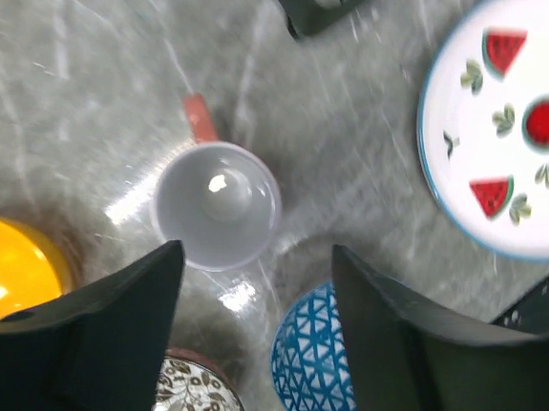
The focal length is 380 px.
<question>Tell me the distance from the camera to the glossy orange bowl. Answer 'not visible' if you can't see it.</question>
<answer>25.9 cm</answer>
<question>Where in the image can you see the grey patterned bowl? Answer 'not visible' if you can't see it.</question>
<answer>(201, 405)</answer>
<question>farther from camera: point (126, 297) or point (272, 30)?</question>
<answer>point (272, 30)</answer>
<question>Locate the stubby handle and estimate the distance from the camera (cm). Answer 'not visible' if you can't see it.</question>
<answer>(197, 117), 20.9 cm</answer>
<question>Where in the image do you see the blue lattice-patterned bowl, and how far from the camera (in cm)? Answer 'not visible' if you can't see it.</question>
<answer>(316, 367), 27.2 cm</answer>
